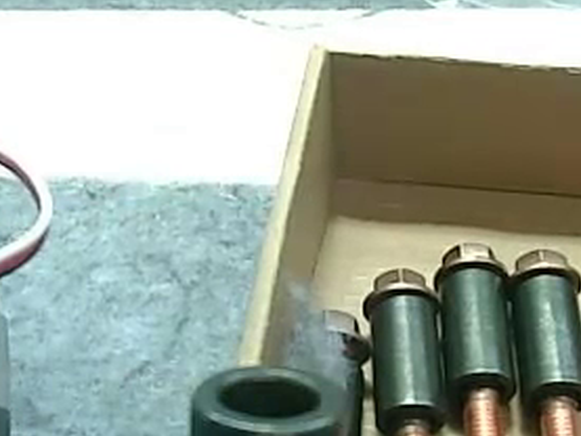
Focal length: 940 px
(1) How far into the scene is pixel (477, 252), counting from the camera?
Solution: approx. 25.7 centimetres
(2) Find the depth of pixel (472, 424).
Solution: approx. 23.0 centimetres
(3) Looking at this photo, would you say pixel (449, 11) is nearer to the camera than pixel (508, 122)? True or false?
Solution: false
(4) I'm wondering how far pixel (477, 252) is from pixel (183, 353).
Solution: approx. 8.6 centimetres
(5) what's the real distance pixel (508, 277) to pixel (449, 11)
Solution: approx. 14.3 centimetres
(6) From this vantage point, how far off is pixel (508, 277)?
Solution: approx. 25.8 centimetres
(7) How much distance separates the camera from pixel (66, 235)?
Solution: approx. 29.2 centimetres
